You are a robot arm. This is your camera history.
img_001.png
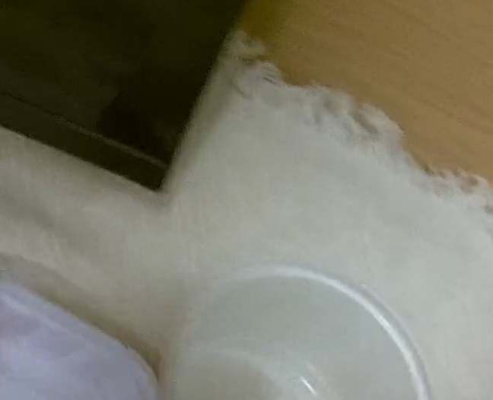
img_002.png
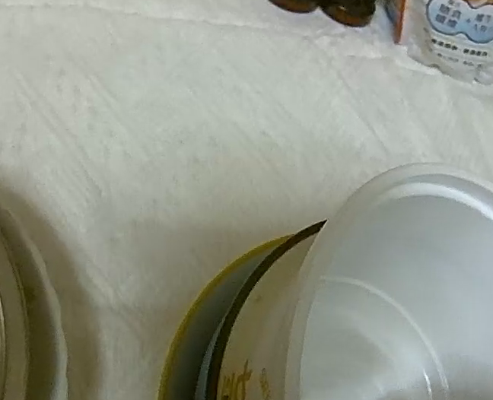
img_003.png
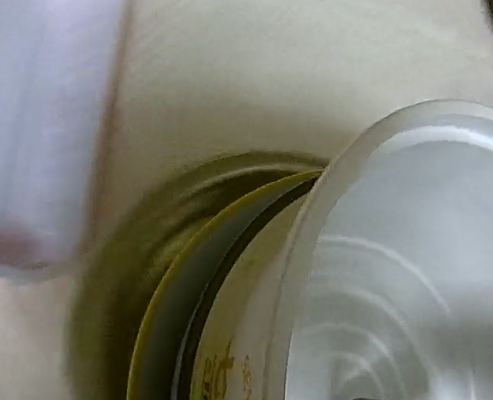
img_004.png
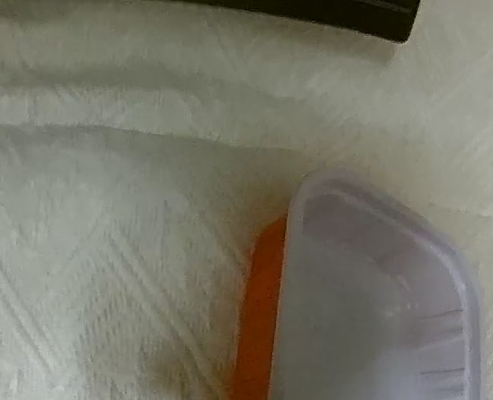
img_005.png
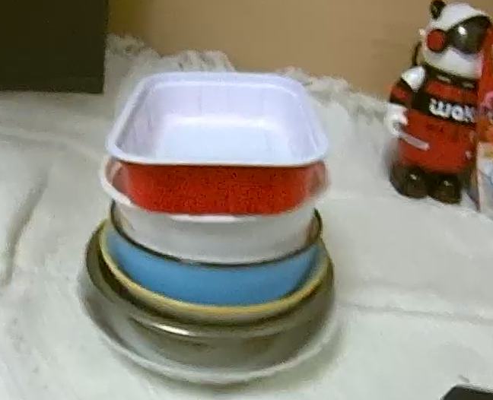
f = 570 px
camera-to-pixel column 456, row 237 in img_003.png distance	6.4 inches
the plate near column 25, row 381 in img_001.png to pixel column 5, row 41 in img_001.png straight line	6.0 inches
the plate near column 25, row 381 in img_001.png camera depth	9.1 inches
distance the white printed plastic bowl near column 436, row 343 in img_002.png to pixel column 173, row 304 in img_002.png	4.8 inches
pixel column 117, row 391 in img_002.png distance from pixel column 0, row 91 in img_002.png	6.8 inches
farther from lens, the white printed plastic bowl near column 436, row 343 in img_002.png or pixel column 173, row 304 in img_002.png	Pixel column 173, row 304 in img_002.png
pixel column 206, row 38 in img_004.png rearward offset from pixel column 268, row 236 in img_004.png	1.6 inches
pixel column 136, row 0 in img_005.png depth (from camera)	27.2 inches
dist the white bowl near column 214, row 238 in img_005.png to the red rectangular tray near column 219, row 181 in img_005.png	1.5 inches
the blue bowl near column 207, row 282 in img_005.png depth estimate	12.8 inches
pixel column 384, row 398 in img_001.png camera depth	11.5 inches
